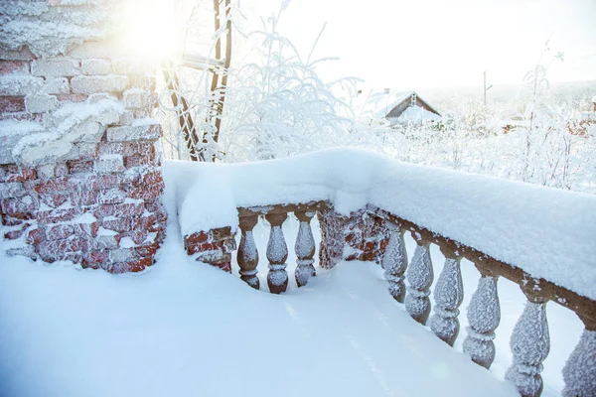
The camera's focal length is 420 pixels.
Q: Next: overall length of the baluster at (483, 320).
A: Approximately 57 centimetres.
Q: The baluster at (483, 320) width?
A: Approximately 19 centimetres.
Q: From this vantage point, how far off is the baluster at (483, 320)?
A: Approximately 248 centimetres.
